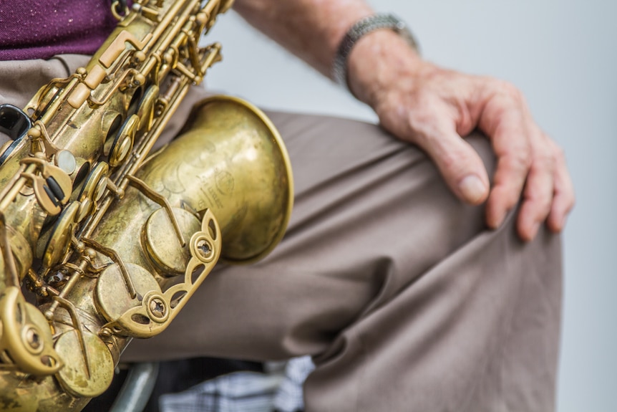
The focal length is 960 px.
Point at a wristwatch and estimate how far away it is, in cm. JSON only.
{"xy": [361, 32], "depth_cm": 76.4}
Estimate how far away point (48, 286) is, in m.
0.541
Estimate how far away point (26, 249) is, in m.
0.522
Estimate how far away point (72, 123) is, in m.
0.567
